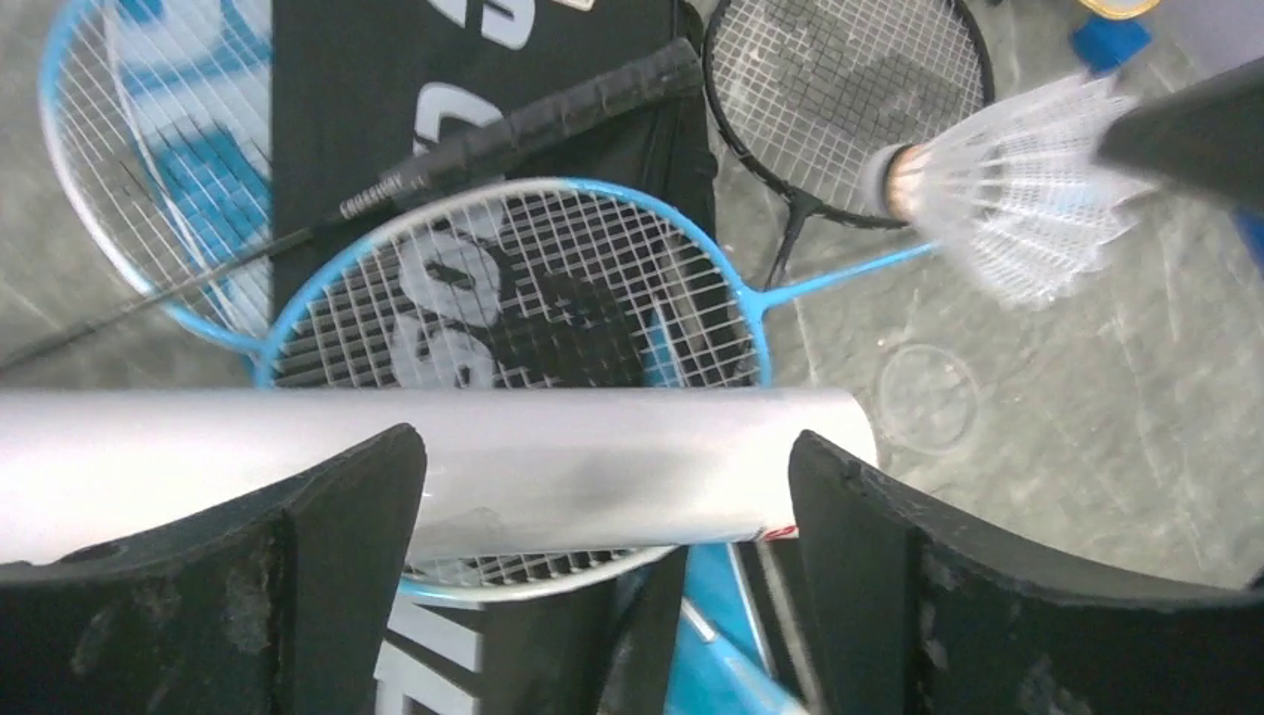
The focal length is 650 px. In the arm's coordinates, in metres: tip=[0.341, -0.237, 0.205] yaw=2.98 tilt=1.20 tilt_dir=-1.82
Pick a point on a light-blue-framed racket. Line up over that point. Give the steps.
Light-blue-framed racket: pixel (155, 70)
Spot straight below the gripper: (561, 479)
Gap right in the picture ≈ -0.207 m
Gap up in the picture ≈ 0.206 m
Picture right, in the arm's axes = (cos(yaw), sin(yaw)) = (cos(2.98), sin(2.98)) = (-0.987, 0.161)
Picture up, in the arm's axes = (-sin(yaw), cos(yaw)) = (-0.161, -0.987)
Move = gap right · picture right + gap up · picture up = -0.207 · (-0.987, 0.161) + 0.206 · (-0.161, -0.987) = (0.171, -0.237) m
New position = tip + move = (0.341, -0.237) + (0.171, -0.237) = (0.512, -0.474) m
Length of the move = √(0.171² + (-0.237)²) = 0.292 m
Lined up already (within 0.02 m)? 0.292 ≥ 0.02, so no
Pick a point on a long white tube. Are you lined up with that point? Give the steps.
Long white tube: pixel (573, 469)
Spot straight below the gripper: (561, 479)
Gap right in the picture ≈ 0.004 m
Gap up in the picture ≈ 0.004 m
Picture right, in the arm's axes = (cos(yaw), sin(yaw)) = (cos(2.98), sin(2.98)) = (-0.987, 0.161)
Picture up, in the arm's axes = (-sin(yaw), cos(yaw)) = (-0.161, -0.987)
Move = gap right · picture right + gap up · picture up = 0.004 · (-0.987, 0.161) + 0.004 · (-0.161, -0.987) = (-0.005, -0.003) m
New position = tip + move = (0.341, -0.237) + (-0.005, -0.003) = (0.336, -0.240) m
Length of the move = √((-0.005)² + (-0.003)²) = 0.006 m
Lined up (within 0.02 m)? 0.006 < 0.02, so yes
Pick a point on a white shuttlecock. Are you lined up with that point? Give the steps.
White shuttlecock: pixel (1002, 192)
Spot straight below the gripper: (561, 479)
Gap right in the picture ≈ 0.112 m
Gap up in the picture ≈ 0.075 m
Picture right, in the arm's axes = (cos(yaw), sin(yaw)) = (cos(2.98), sin(2.98)) = (-0.987, 0.161)
Picture up, in the arm's axes = (-sin(yaw), cos(yaw)) = (-0.161, -0.987)
Move = gap right · picture right + gap up · picture up = 0.112 · (-0.987, 0.161) + 0.075 · (-0.161, -0.987) = (-0.123, -0.056) m
New position = tip + move = (0.341, -0.237) + (-0.123, -0.056) = (0.218, -0.293) m
Length of the move = √((-0.123)² + (-0.056)²) = 0.135 m
Lined up (within 0.02 m)? 0.135 ≥ 0.02, so no
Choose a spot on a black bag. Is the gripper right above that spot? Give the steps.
Black bag: pixel (365, 51)
Spot straight below the gripper: (561, 479)
Gap right in the picture ≈ -0.106 m
Gap up in the picture ≈ 0.228 m
Picture right, in the arm's axes = (cos(yaw), sin(yaw)) = (cos(2.98), sin(2.98)) = (-0.987, 0.161)
Picture up, in the arm's axes = (-sin(yaw), cos(yaw)) = (-0.161, -0.987)
Move = gap right · picture right + gap up · picture up = -0.106 · (-0.987, 0.161) + 0.228 · (-0.161, -0.987) = (0.068, -0.242) m
New position = tip + move = (0.341, -0.237) + (0.068, -0.242) = (0.409, -0.479) m
Length of the move = √(0.068² + (-0.242)²) = 0.251 m
Lined up (within 0.02 m)? 0.251 ≥ 0.02, so no
